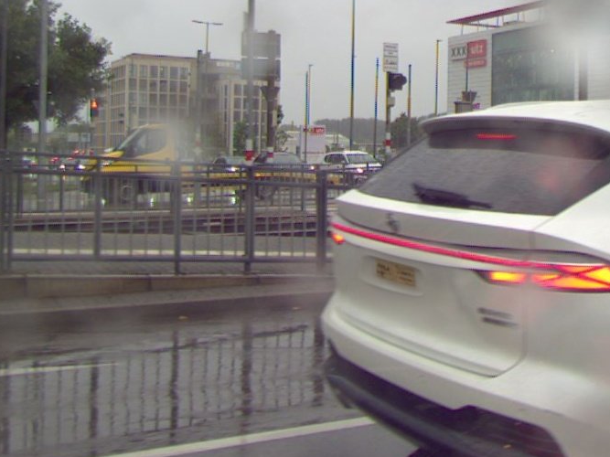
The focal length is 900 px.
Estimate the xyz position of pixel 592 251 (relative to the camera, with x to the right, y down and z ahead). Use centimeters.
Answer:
(88, 7, 269)

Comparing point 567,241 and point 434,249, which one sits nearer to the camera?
point 567,241

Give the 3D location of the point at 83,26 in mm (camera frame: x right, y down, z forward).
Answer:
(-12893, -11522, 53545)

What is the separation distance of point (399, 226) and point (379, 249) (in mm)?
181

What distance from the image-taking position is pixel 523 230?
9.09 ft

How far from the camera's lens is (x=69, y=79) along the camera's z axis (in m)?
51.4

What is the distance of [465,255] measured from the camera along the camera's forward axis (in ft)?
9.70

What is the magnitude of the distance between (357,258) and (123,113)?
32.9 meters

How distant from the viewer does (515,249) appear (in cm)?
280

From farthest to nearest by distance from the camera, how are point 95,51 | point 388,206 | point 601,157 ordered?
point 95,51 → point 388,206 → point 601,157

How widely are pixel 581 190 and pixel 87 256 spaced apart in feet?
18.8

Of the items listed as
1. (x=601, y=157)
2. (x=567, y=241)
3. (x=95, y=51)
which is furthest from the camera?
(x=95, y=51)

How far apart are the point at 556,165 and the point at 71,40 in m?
53.1

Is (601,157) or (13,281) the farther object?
(13,281)

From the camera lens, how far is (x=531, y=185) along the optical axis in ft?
9.67

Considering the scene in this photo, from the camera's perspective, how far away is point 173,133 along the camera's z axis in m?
26.2

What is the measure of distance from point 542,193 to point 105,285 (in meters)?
5.33

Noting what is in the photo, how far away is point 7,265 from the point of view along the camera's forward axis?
7.63 meters

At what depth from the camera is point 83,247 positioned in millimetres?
9007

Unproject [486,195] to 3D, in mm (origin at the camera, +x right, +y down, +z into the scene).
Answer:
(670, -119, 3253)

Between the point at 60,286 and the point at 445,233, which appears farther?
the point at 60,286

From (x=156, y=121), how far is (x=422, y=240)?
23.9 m

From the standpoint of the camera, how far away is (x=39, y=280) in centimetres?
752
